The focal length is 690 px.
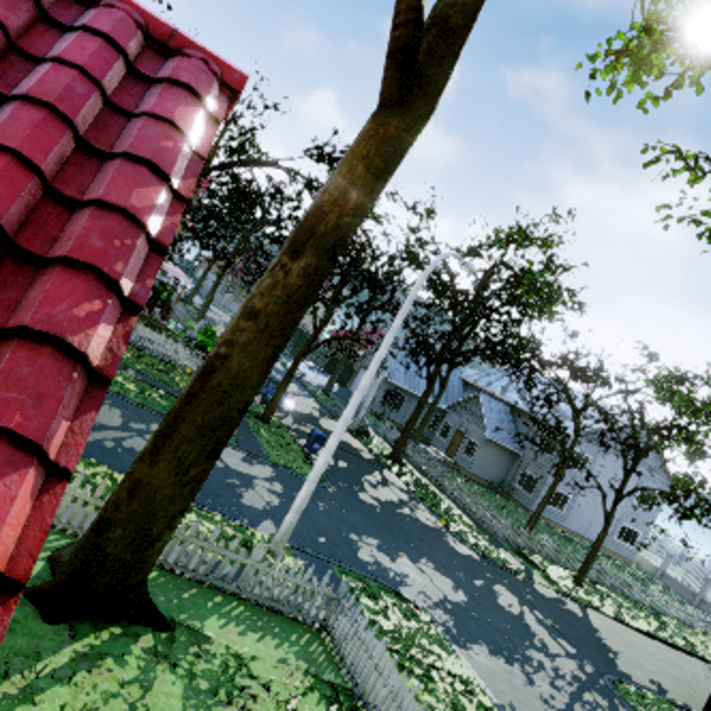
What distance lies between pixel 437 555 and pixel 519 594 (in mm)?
3699

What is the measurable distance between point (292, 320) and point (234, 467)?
1246cm

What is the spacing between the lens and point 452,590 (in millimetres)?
22600

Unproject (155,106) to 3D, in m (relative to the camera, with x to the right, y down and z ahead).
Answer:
(-1.17, -1.46, 3.77)

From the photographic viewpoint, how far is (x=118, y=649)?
387 inches

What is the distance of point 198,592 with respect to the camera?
507 inches

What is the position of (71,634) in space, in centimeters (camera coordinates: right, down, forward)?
(-389, 373, 953)

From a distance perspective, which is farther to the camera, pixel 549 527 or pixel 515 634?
pixel 549 527

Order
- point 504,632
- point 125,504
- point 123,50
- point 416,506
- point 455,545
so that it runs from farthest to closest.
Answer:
point 416,506 > point 455,545 > point 504,632 > point 125,504 > point 123,50

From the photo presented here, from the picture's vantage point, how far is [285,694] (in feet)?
37.1

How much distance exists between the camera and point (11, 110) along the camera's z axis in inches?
124

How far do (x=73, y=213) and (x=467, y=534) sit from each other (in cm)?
3068

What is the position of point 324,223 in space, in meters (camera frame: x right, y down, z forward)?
(-0.51, -2.10, 10.51)

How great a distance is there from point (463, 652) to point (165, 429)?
11189 millimetres

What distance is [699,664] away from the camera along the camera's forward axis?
32741 mm

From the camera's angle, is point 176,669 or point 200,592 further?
point 200,592

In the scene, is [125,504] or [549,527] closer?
[125,504]

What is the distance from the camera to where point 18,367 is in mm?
2558

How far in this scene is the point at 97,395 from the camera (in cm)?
280

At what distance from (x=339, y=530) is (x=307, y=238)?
44.2 ft

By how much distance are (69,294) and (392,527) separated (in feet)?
79.1

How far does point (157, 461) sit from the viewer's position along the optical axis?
1026 centimetres

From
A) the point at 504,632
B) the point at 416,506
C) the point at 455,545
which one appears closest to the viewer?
the point at 504,632
